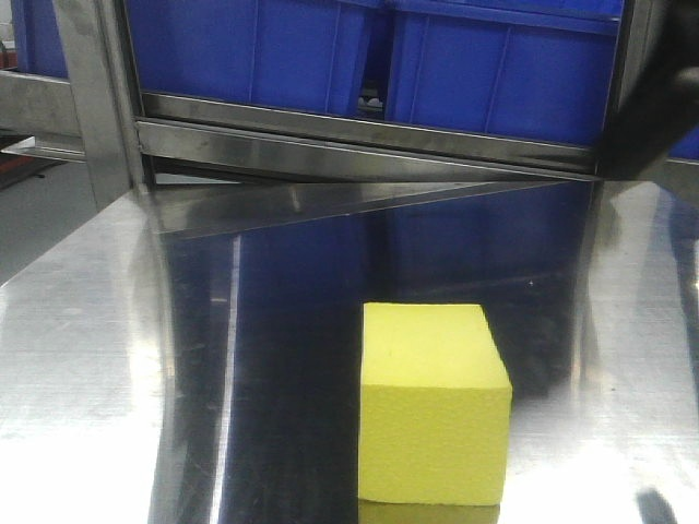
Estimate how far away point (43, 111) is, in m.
0.683
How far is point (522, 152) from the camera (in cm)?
69.1
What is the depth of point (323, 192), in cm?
67.5
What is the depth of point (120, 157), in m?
0.651
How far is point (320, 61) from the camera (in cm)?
68.7
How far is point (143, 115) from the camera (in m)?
0.671
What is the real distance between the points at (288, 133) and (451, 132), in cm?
21.2
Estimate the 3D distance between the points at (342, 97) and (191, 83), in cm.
19.9
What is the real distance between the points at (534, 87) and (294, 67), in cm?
31.0
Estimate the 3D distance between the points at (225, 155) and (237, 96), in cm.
10.4
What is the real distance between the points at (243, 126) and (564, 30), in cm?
41.2
